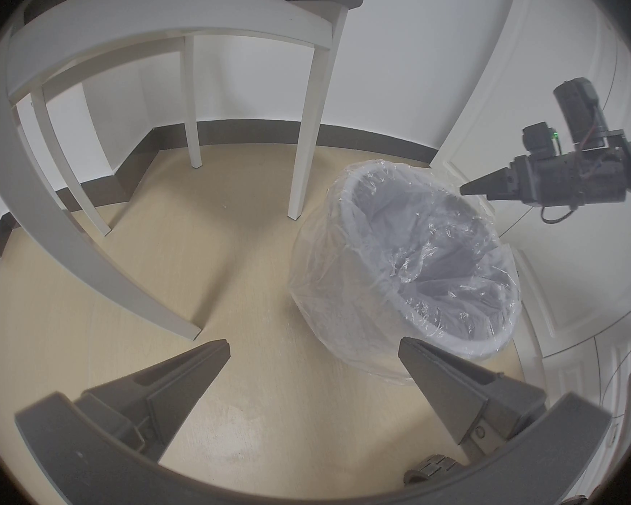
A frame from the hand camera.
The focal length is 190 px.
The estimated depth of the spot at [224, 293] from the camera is 318 mm.
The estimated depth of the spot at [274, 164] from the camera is 568 mm.
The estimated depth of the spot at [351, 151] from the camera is 739 mm.
